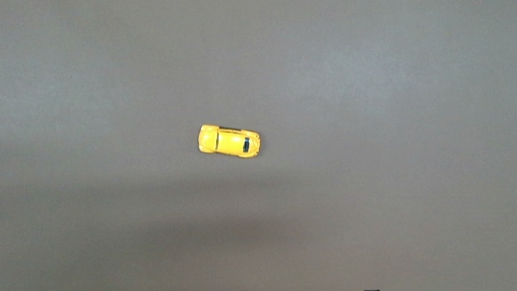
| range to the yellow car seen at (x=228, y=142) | 57.0 cm |
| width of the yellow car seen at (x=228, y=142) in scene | 4.3 cm |
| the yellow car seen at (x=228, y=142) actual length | 10.5 cm |
